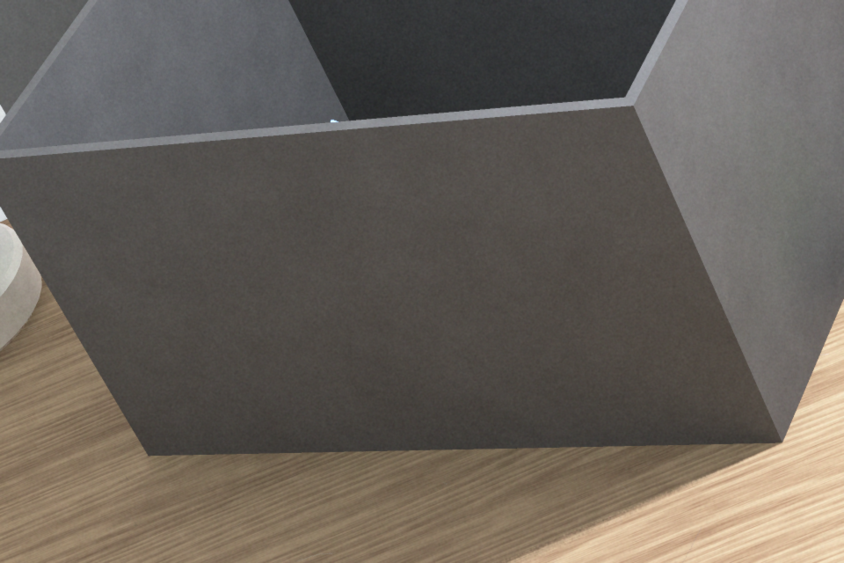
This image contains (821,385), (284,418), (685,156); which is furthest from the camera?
(284,418)

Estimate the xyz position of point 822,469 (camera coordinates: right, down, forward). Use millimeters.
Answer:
(199, 93, 1602)

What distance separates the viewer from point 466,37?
1935mm

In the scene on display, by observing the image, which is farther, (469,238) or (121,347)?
(121,347)

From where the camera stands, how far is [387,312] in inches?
66.02

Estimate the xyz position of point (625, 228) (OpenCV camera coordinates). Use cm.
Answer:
(9.9, -2.6, 156.7)

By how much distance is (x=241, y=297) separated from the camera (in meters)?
1.713

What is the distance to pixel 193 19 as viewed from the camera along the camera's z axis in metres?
1.886

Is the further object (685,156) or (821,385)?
(821,385)

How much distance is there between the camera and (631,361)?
5.350ft

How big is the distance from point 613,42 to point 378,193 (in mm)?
321

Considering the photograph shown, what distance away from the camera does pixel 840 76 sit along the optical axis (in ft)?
5.609

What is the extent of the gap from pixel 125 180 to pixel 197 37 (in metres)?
0.224

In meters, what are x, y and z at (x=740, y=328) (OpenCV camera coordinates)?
(0.158, 0.023, 1.595)

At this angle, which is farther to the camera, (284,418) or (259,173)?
(284,418)

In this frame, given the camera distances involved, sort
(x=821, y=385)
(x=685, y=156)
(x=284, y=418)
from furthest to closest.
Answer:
1. (x=284, y=418)
2. (x=821, y=385)
3. (x=685, y=156)

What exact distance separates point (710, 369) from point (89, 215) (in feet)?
1.139

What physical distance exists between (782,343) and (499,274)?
14.8cm

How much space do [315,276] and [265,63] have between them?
0.985 ft

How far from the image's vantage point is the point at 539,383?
1.670 meters

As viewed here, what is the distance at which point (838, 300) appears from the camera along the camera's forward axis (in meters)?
1.695

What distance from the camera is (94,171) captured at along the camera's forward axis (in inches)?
66.49

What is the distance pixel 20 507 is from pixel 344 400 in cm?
22.9
